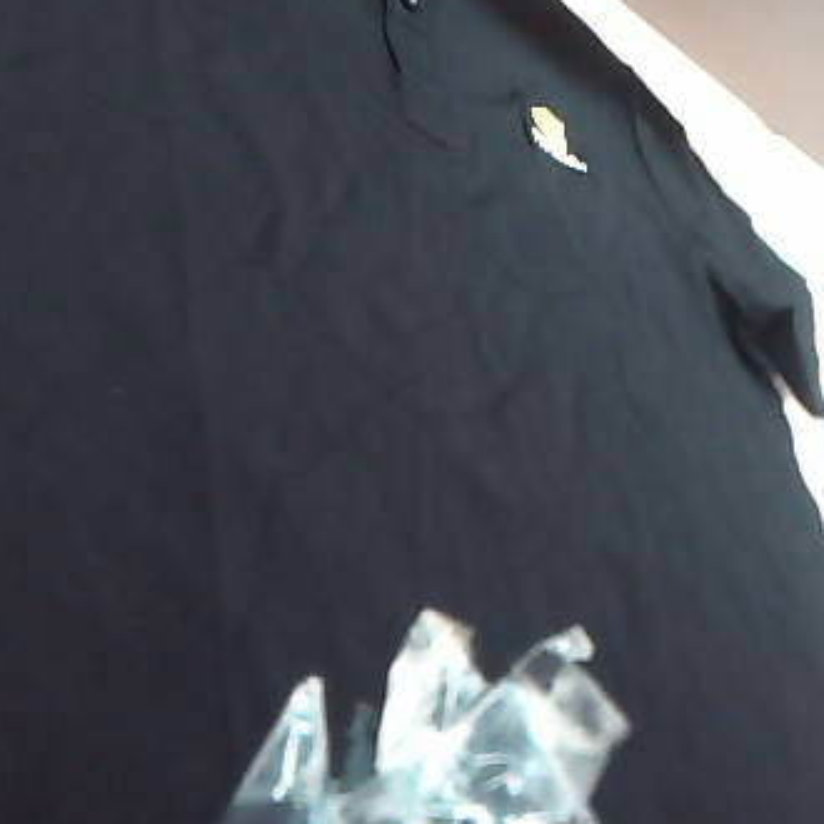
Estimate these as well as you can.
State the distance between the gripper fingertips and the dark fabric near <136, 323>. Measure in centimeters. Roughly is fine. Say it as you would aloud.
Twenty centimetres
